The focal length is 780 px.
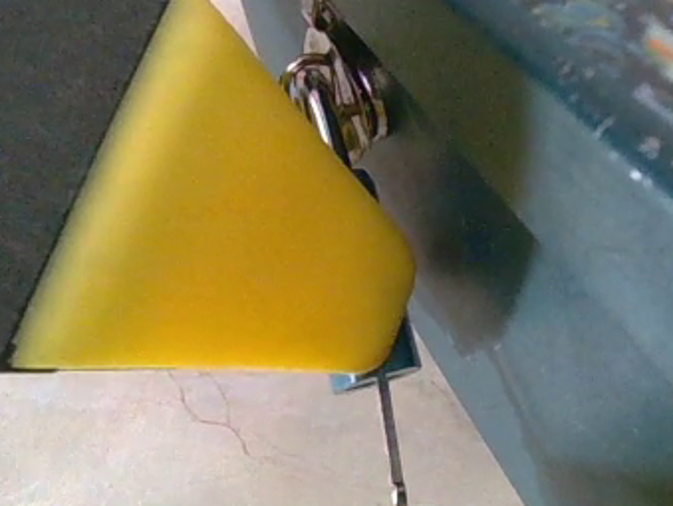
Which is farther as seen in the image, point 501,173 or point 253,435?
point 253,435

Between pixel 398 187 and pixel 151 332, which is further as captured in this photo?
pixel 398 187

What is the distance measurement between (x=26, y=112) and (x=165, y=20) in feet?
0.04

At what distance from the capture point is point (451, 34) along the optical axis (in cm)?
6.7

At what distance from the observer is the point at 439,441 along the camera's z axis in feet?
0.61

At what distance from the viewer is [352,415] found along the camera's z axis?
19.9 centimetres

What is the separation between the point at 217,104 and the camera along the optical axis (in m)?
0.07

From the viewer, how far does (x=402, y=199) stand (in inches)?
4.69

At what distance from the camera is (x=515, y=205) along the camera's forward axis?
6.7 cm

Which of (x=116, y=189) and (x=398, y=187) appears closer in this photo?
(x=116, y=189)

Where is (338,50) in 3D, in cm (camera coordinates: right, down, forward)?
(0.0, -2.6, 10.3)

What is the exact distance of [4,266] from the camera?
0.210 ft

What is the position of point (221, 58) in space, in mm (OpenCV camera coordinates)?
(-10, -17, 68)

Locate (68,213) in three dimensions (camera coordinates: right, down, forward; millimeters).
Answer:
(-22, -3, 66)

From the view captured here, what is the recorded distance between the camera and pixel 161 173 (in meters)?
0.07

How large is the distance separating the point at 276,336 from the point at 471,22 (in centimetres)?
3.5

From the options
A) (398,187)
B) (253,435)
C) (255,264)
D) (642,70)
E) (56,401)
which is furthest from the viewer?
(56,401)

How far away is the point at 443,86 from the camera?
7.3cm

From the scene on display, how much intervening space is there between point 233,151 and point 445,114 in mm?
21

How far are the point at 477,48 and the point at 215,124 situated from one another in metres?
0.02

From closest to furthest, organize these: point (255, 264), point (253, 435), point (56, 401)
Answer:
point (255, 264), point (253, 435), point (56, 401)

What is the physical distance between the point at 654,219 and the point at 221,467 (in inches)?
7.24
